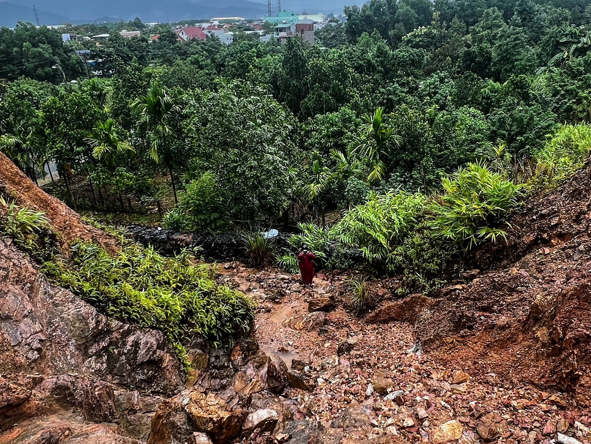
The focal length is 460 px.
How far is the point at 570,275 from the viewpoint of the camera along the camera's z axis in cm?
586

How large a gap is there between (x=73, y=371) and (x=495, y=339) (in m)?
5.25

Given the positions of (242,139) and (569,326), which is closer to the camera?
(569,326)

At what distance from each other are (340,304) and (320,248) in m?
2.65

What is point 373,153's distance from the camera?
676 inches

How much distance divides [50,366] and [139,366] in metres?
1.10

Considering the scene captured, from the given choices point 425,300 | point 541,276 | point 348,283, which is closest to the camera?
point 541,276

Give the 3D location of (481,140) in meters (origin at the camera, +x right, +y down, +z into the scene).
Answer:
(7.01, -2.98, 17.65)

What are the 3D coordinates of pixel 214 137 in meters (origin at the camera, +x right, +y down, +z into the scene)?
(-2.33, -2.39, 13.75)

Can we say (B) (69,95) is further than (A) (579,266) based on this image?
Yes

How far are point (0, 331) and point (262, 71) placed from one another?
101 feet

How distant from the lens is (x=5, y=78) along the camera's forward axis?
44700mm

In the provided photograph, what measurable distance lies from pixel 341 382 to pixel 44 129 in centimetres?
1844

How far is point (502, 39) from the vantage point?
33212 millimetres

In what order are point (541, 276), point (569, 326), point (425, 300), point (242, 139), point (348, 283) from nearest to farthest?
point (569, 326) → point (541, 276) → point (425, 300) → point (348, 283) → point (242, 139)

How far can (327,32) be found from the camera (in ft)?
213

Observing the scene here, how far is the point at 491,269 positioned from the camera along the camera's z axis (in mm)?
7398

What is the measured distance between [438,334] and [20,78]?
4466cm

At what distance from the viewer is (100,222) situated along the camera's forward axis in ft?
58.4

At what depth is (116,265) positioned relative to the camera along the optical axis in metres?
7.09

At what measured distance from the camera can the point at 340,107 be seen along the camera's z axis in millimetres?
25182

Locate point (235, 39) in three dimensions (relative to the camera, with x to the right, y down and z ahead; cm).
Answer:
(-693, -2089, 5618)

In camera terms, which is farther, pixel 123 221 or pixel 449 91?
pixel 449 91
